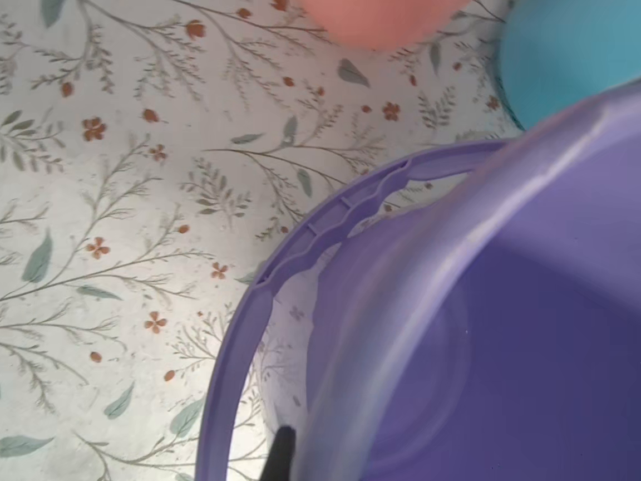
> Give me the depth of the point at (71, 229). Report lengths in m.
Looks like 0.250 meters.
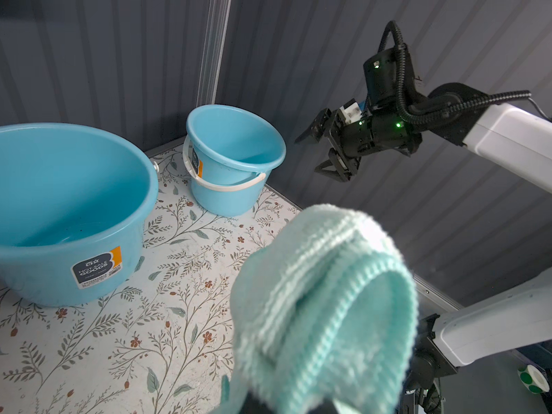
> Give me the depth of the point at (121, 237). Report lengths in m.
Looks like 0.309 meters.
